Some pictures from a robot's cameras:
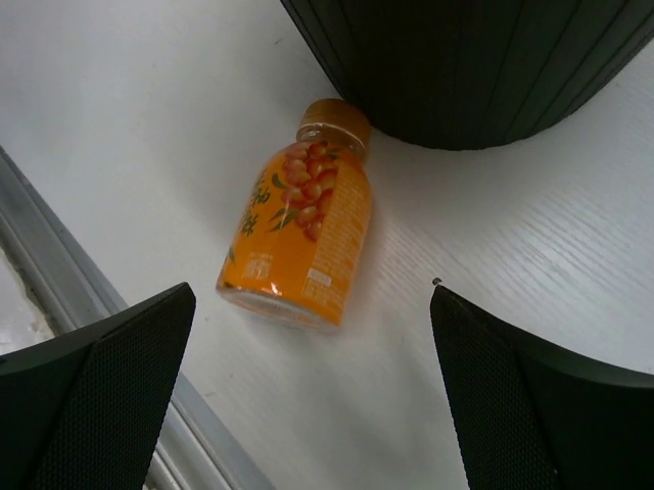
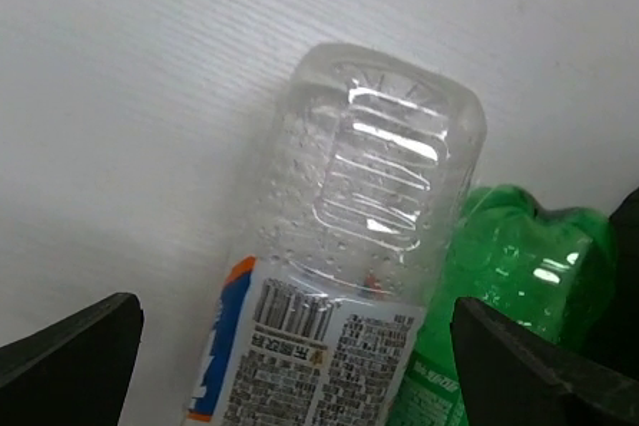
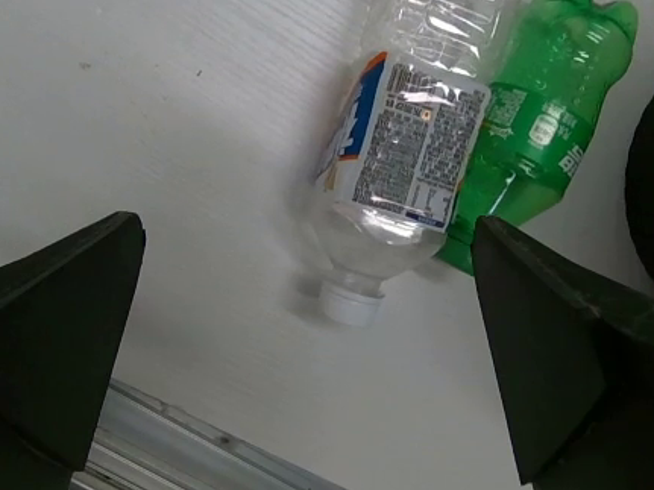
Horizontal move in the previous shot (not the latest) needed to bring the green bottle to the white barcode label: left.
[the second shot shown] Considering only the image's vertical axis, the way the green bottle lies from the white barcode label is up.
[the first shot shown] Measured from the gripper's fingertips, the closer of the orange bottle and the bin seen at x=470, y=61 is the orange bottle.
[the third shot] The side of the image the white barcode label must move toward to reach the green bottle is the right.
